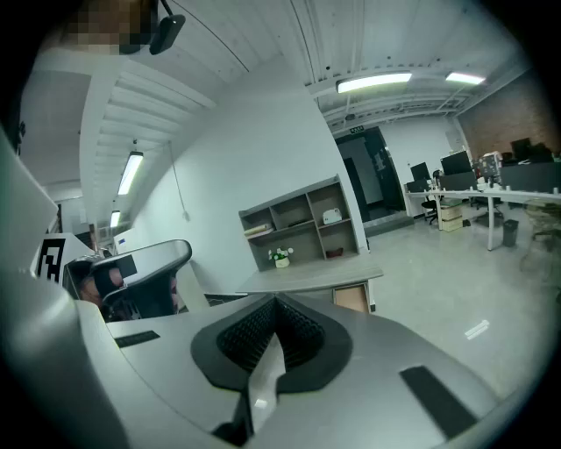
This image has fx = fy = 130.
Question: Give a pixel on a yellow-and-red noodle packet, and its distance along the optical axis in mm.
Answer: Not in view

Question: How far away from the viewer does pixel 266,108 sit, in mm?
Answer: 950

